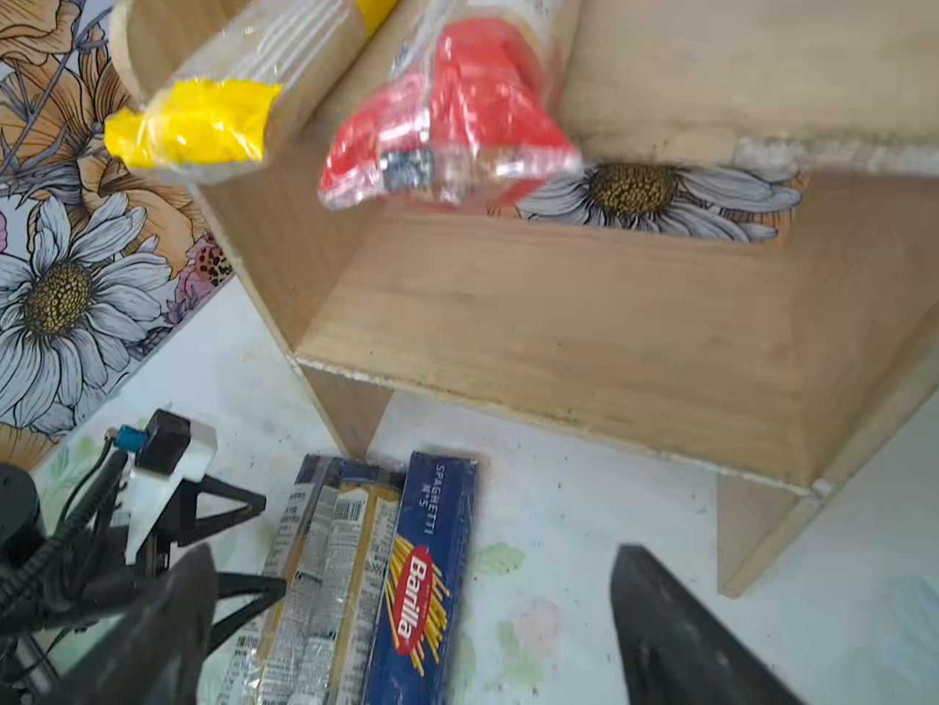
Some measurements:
Quick one: is the yellow-ended pack leftward of the tool tip? Return JSON.
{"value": true}
Can you tell me the distance from the gripper's fingers to the shelf board near (x=615, y=334) (mm)? Roughly is fine. Return JSON.
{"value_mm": 328}
Work out how far the yellow-ended pack is from the camera's viewpoint. In mm, please. Roughly is fine. Return JSON.
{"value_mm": 194}
